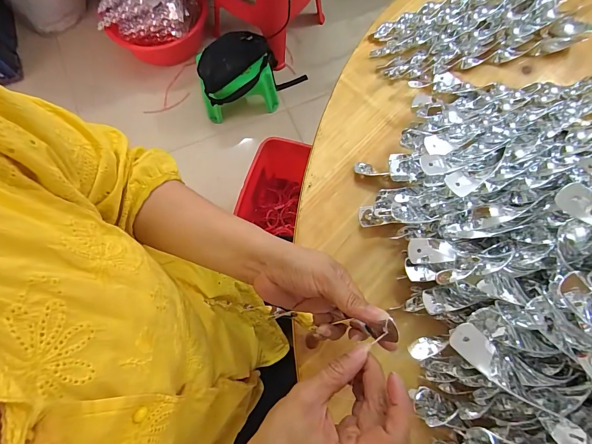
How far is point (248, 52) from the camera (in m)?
1.080
